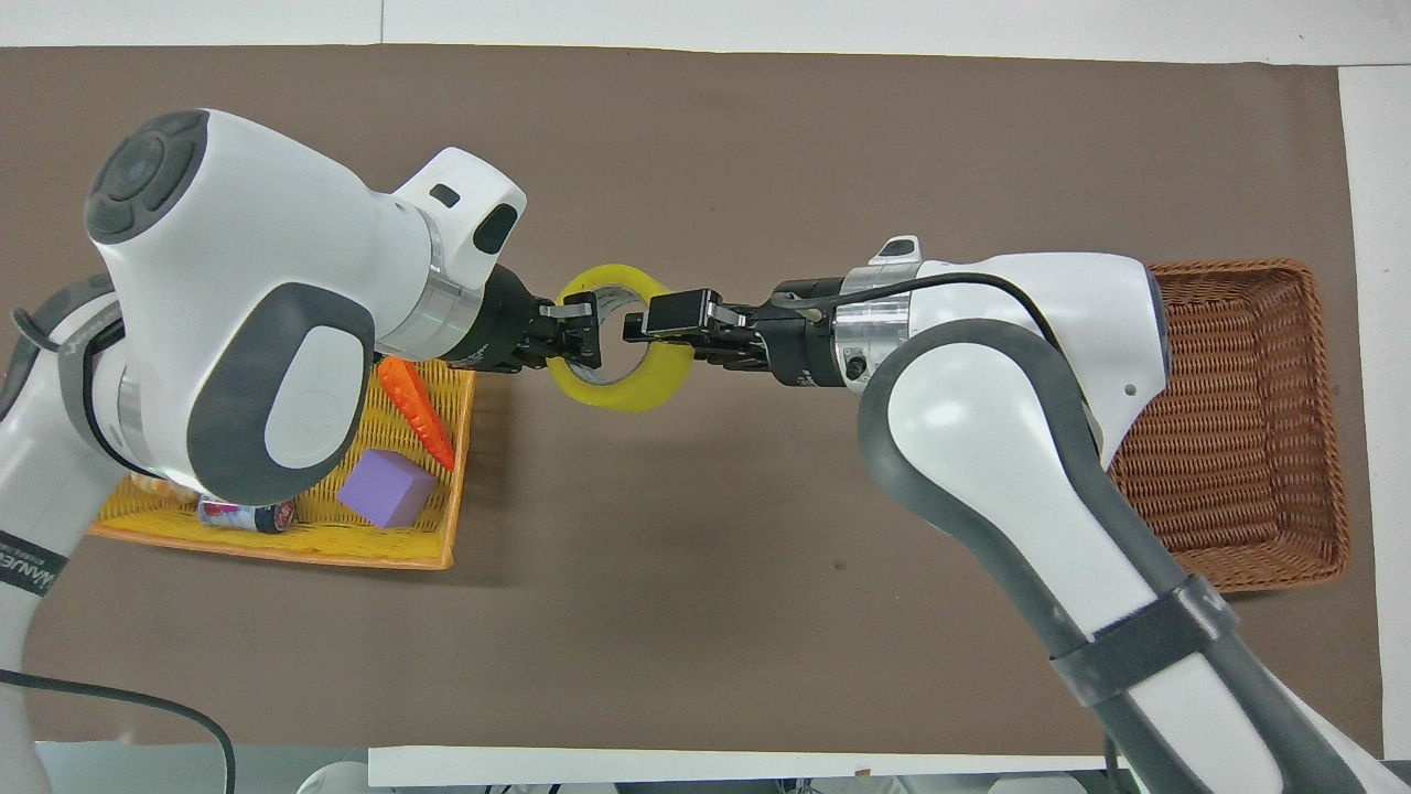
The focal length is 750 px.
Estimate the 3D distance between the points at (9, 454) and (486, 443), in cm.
49.0
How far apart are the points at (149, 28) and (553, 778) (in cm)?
98.8
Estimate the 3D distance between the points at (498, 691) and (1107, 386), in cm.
68.7
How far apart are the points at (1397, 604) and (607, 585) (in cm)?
87.4
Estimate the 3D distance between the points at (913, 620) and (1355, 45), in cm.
85.2
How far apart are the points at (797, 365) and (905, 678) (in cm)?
48.6
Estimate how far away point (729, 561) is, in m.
0.84
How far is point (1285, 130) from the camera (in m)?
0.88
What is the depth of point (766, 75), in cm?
88.2
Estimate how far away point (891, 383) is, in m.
0.35
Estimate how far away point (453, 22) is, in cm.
88.9
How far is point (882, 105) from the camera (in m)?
0.88
